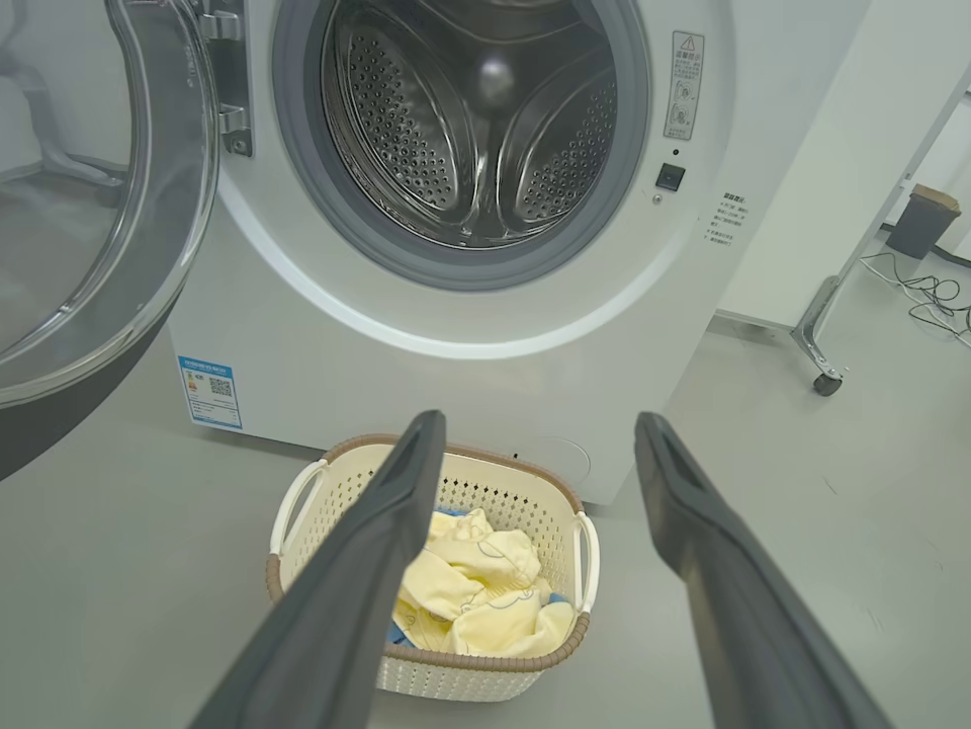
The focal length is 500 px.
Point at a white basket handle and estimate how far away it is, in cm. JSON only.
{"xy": [320, 464], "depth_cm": 48.6}
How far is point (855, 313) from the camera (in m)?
1.681
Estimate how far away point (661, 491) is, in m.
0.087
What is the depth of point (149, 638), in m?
0.457
